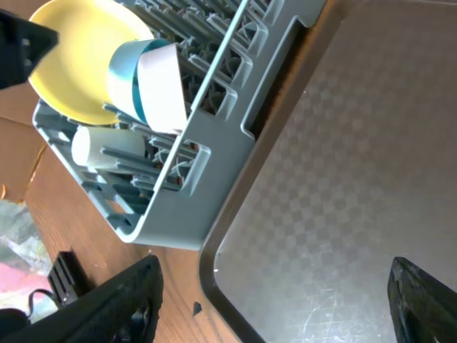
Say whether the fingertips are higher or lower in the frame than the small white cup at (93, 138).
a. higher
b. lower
b. lower
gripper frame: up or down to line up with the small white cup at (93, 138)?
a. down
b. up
a. down
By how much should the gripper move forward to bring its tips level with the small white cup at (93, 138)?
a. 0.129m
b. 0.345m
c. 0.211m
b. 0.345m
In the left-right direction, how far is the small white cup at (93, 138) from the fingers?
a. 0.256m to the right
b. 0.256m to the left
b. 0.256m to the left
